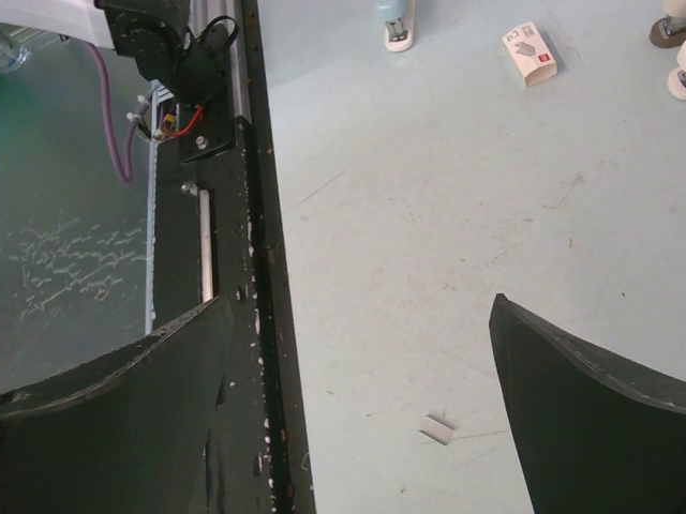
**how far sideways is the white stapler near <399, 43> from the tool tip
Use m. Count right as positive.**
0.040

